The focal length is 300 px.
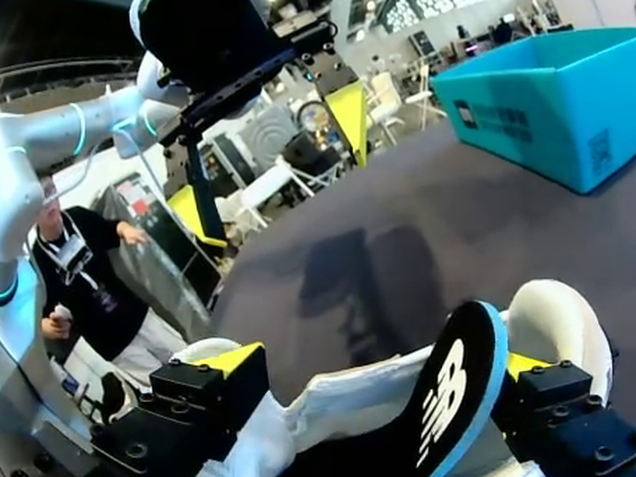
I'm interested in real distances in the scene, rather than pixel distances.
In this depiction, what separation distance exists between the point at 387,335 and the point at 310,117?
307.8cm

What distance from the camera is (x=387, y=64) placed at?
5841mm

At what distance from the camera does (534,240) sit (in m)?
0.227

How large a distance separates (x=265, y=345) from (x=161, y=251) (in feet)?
7.832

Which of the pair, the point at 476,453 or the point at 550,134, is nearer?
the point at 476,453

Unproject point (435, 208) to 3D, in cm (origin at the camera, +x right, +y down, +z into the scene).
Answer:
(16.4, -4.3, 38.7)

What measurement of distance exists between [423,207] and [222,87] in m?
0.330

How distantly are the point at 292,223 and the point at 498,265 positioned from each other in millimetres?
567

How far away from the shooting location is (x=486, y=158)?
40.8cm

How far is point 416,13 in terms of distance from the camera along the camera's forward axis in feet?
16.661

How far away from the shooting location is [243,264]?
74.8cm

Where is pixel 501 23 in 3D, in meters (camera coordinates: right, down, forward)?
(3.804, -4.974, 4.301)

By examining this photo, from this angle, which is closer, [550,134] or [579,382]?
[579,382]

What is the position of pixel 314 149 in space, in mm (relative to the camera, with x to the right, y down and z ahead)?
(-46, -770, 2493)

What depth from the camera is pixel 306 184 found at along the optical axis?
2.631 m

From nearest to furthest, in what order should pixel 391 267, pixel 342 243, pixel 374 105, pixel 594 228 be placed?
pixel 594 228, pixel 391 267, pixel 342 243, pixel 374 105

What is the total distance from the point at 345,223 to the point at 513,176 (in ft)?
1.010

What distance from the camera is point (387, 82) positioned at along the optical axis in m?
2.463

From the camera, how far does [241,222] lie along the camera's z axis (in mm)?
4080

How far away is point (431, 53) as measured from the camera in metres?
5.444

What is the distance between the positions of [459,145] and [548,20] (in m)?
6.682

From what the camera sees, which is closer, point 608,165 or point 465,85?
point 608,165

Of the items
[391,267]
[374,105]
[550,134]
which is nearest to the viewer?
[550,134]
